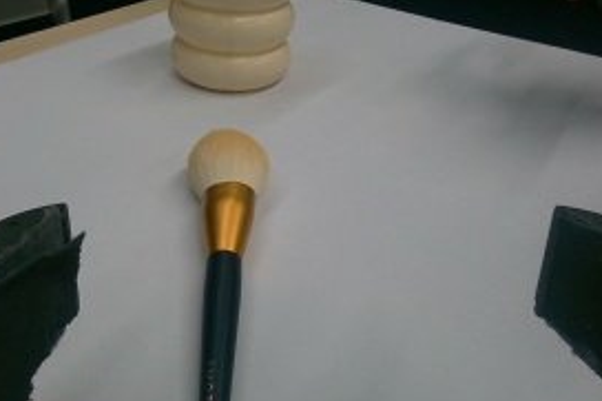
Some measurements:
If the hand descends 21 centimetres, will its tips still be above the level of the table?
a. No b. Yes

a

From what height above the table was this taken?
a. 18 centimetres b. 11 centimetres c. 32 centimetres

a

